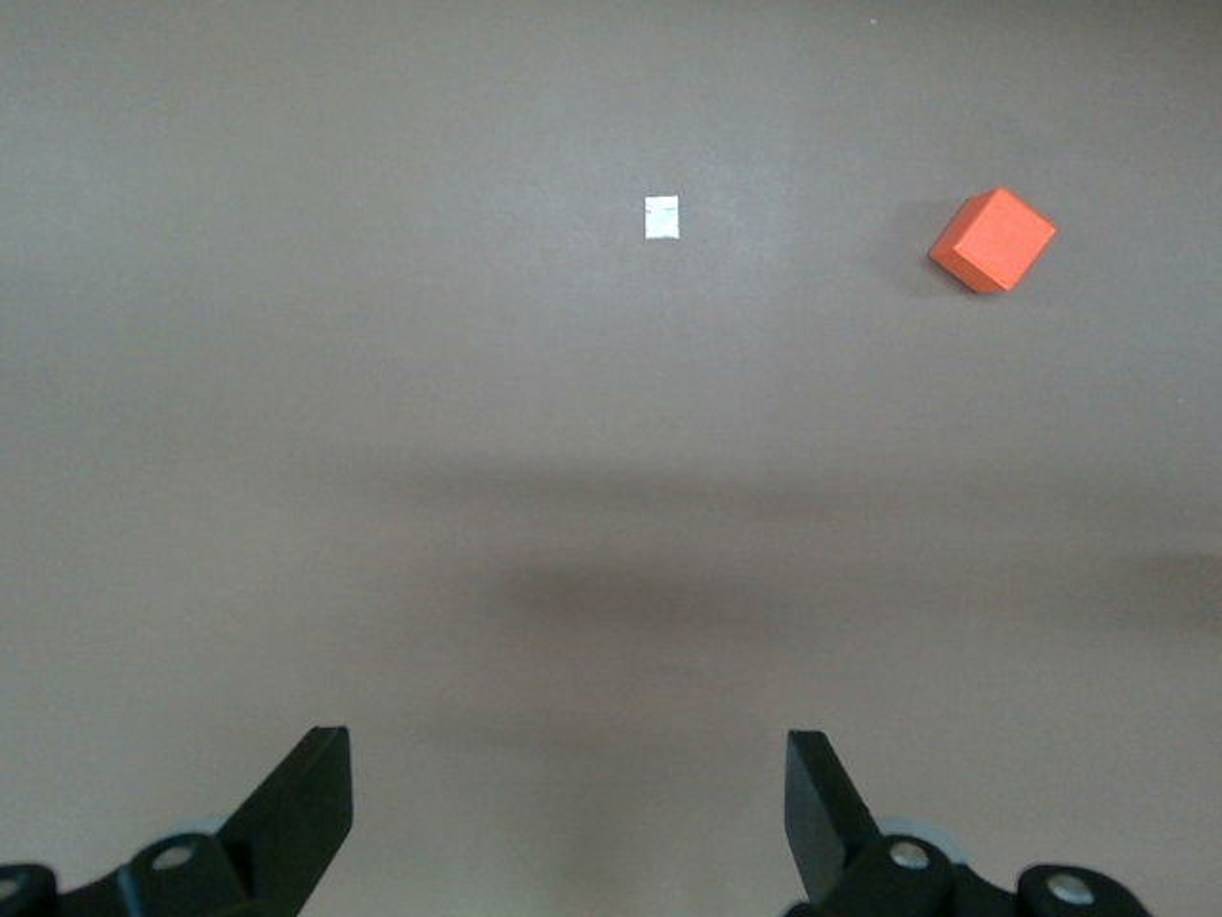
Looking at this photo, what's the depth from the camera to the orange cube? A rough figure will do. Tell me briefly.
Roughly 19 inches.
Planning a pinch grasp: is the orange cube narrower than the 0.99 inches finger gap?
no
